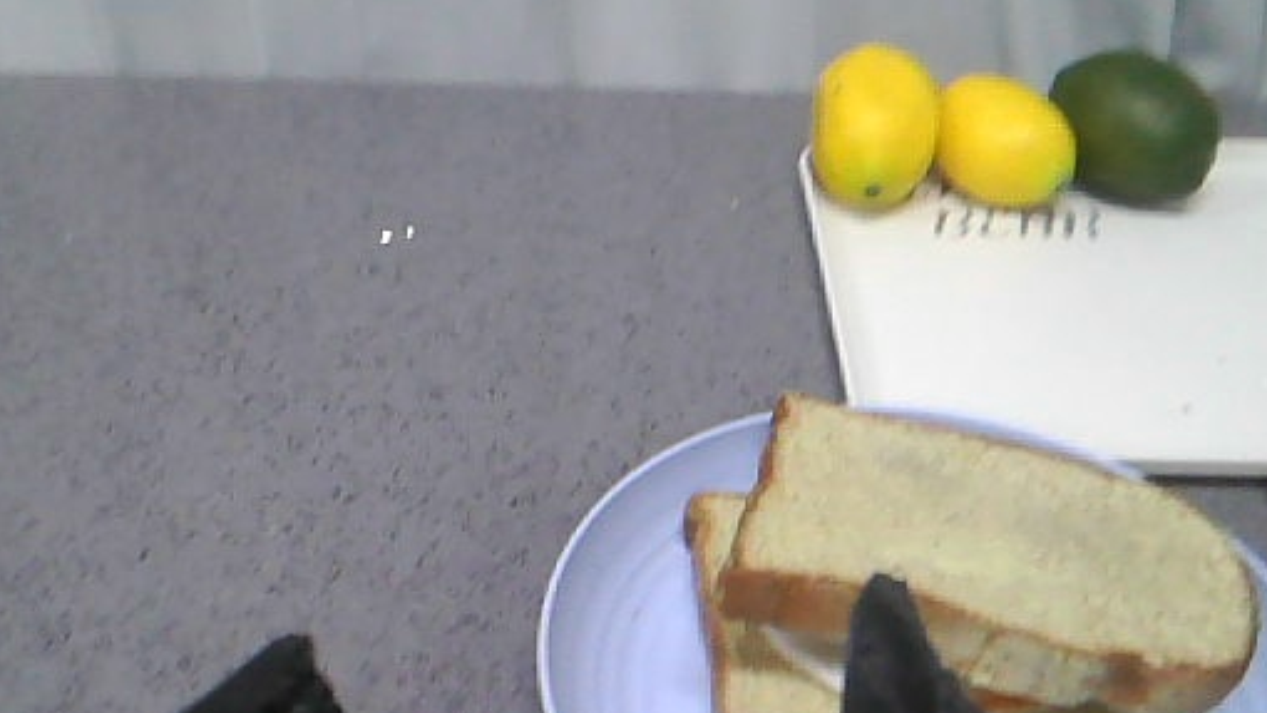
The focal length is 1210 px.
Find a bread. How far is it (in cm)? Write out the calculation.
Position in the image: (1071, 585)
Edge pixels: (749, 502), (1256, 634)
Apparent span = sqrt((1256 - 749)^2 + (634 - 502)^2) = 524 px
Physical span ≈ 14.0 cm
Depth = focal length * physical span / apparent span = 1210 * 14.0 / 524 = 32.3 cm
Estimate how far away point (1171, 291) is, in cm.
54.5
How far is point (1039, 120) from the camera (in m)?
0.572
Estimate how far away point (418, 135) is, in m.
0.662
